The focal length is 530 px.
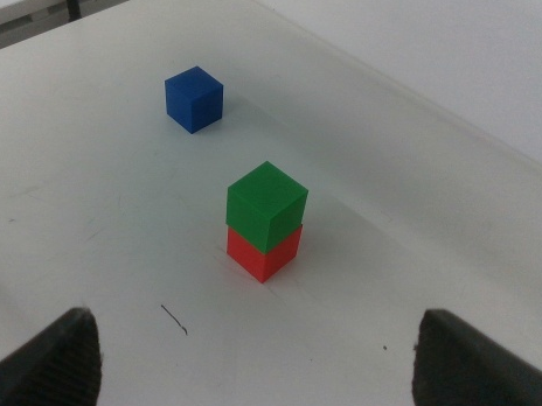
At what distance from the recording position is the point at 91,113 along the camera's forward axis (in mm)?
652

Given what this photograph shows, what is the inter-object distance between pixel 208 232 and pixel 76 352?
1.491ft

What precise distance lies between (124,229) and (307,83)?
341mm

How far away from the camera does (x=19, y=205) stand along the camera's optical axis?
54.9 cm

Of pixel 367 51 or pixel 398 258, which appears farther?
pixel 367 51

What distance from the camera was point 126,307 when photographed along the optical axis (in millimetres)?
485

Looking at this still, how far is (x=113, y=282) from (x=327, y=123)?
34.4cm

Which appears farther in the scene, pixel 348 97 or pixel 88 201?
pixel 348 97

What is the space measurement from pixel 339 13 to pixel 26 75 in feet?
1.476

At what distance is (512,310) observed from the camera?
0.536 metres

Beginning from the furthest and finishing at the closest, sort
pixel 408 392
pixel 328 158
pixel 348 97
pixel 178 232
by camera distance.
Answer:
pixel 348 97 → pixel 328 158 → pixel 178 232 → pixel 408 392

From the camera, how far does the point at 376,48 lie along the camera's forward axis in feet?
2.531

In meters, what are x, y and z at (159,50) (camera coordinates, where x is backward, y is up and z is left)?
(-0.756, 0.221, 0.161)

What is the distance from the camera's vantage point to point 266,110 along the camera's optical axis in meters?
0.692

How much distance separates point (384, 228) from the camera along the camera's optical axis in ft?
1.927

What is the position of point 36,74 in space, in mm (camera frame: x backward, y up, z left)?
(-695, 174, 316)

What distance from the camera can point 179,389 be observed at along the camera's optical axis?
44.2 centimetres

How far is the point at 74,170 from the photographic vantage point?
1.932 ft

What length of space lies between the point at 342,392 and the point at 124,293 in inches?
8.52

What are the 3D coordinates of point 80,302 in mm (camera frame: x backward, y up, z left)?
(-484, -94, 178)

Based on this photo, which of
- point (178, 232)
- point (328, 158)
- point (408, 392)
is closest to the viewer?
point (408, 392)

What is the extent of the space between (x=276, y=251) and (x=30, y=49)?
0.494 metres

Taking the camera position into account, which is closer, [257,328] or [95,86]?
[257,328]
